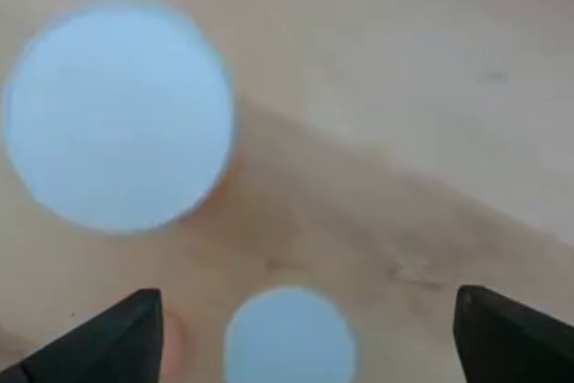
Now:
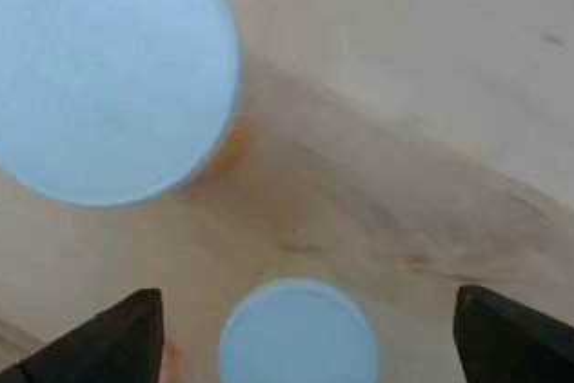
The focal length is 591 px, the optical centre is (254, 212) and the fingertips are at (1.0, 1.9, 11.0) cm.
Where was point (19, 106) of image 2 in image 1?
[56, 154]
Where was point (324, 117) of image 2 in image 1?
[301, 147]
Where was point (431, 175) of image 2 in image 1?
[396, 194]
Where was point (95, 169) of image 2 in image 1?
[121, 202]
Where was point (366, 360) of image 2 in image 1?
[345, 355]
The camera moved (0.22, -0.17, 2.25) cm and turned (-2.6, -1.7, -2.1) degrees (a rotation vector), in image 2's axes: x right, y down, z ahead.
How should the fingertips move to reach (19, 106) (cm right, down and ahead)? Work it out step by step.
Same point in image 1: (56, 154)
Lens distortion: small
Without the rotation = (56, 154) rotated by (2.6, 1.7, 2.1) degrees = (77, 121)
Disparity in x = 77 - 19 = 58 px
Pixels from centre = 77 - 254 = -177 px
Depth = (focal length * move right - pixels from centre * move ahead) / disparity = (591 * 0.22 - (-177) * 2.25) / 58 = (130.02 - (-398.25)) / 58 = 528.27 / 58 = 9.1 cm
Right of the camera = (x - centre x) * depth / focal length = (19 - 254) * 9.1 / 591 = -3.6 cm
Down from the camera = (y - centre y) * depth / focal length = (106 - 212) * 9.1 / 591 = -1.6 cm
From the fingertips = (right, down, depth) - fingertips = (-3.6, -1.6, 9.1) - (1.0, 1.9, 11.0) = (-4.6, -3.5, -1.9) cm
Between the fingers? no
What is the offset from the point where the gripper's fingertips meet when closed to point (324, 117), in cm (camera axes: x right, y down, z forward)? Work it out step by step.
Same point in image 1: (301, 147)
Lens distortion: small
Without the rotation = (301, 147) rotated by (2.6, 1.7, 2.1) degrees = (322, 122)
Disparity in y = 122 - 117 = 5 px, too small to triangulate
Depth: about 15.8 cm
Right of the camera = (x - centre x) * depth / focal length = (324 - 254) * 15.8 / 591 = 1.9 cm
Down from the camera = (y - centre y) * depth / focal length = (117 - 212) * 15.8 / 591 = -2.5 cm
From the fingertips = (right, down, depth) - fingertips = (1.9, -2.5, 15.8) - (1.0, 1.9, 11.0) = (0.9, -4.4, 4.8) cm
Between the fingers? no
